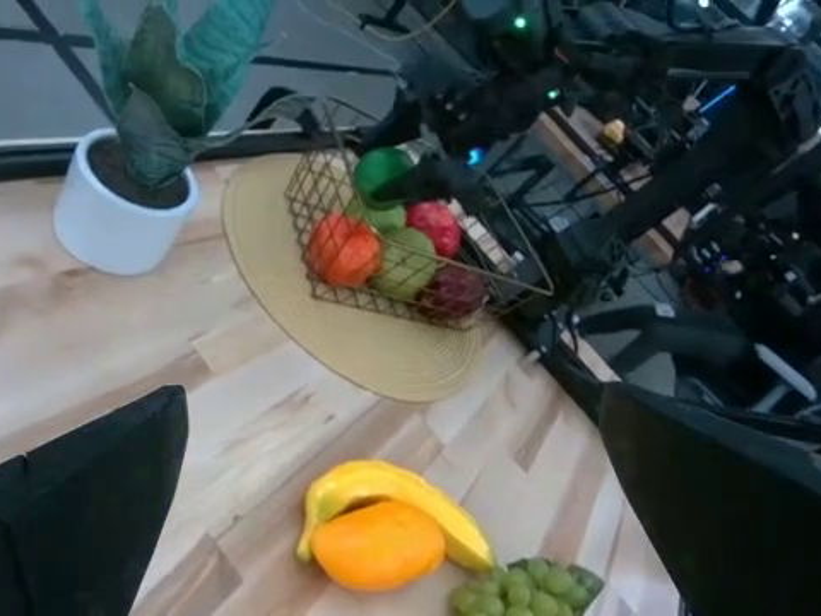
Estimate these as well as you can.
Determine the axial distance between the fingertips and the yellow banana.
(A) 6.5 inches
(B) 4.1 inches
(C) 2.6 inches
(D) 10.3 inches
D
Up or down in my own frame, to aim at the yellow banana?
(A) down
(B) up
A
